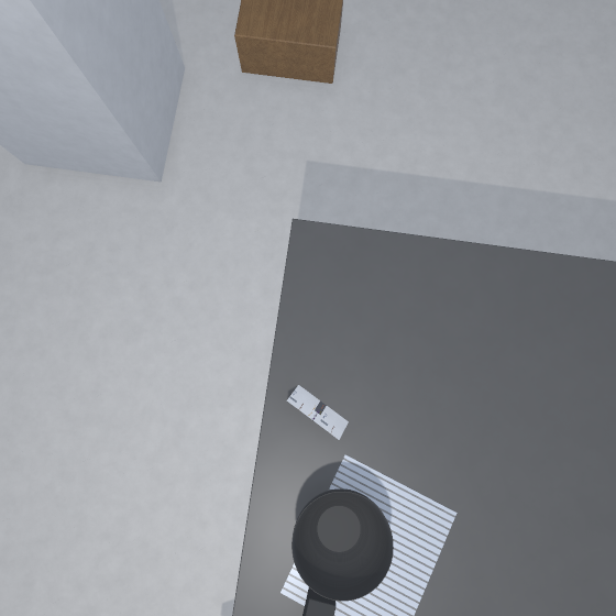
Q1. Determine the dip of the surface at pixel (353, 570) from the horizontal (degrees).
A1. About 51 deg

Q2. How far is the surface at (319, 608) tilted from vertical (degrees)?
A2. About 89 deg

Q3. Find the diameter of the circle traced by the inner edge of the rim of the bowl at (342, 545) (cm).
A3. About 17.4cm

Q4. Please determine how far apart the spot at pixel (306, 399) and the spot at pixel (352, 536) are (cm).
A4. About 27.2cm

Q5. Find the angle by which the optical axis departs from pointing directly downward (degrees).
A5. About 10 deg

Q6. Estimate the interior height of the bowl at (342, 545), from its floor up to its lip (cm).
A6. About 8.6cm

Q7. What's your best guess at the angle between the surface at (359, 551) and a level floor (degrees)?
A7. About 38 deg

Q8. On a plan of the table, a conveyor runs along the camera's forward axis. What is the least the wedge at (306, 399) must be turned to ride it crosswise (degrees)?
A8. About 36 deg

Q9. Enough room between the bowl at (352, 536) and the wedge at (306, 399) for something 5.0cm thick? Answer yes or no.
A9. Yes

